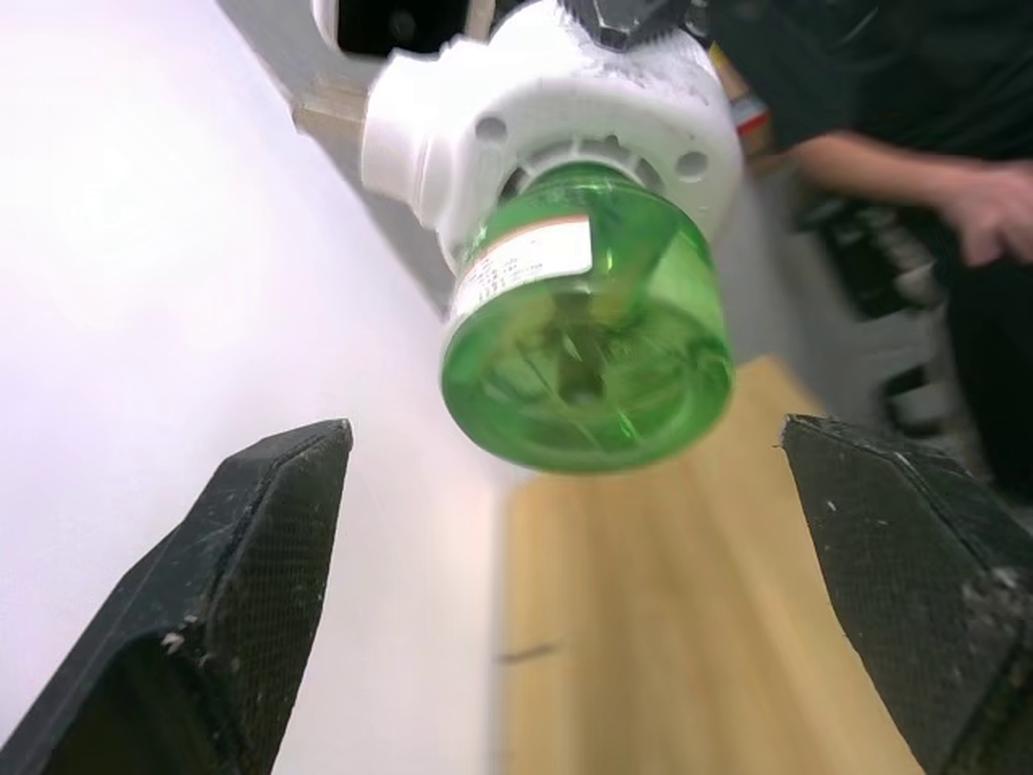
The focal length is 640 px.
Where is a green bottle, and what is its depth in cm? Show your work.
Pixel: (586, 362)
Edge pixels: (451, 317), (722, 317)
Span in pixels = 722 - 451 = 271 px
Actual span: about 4.2 cm
Distance from the camera = focal length * actual span / span in pixels = 640 * 4.2 / 271 = 9.9 cm
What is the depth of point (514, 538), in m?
0.606
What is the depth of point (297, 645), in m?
0.076
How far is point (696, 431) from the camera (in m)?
0.110
